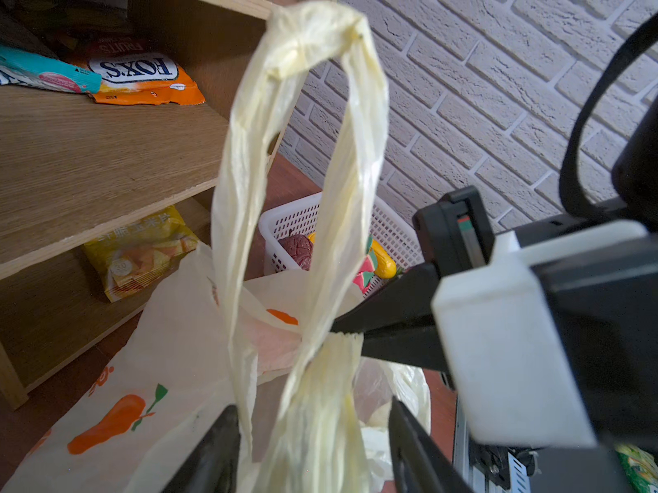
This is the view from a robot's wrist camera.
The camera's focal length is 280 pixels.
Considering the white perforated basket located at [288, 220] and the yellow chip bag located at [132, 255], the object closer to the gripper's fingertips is the yellow chip bag.
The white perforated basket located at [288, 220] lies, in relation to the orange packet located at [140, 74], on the right side of it in the image.
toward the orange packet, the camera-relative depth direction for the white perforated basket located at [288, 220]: closer
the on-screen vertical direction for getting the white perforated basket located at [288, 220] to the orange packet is up
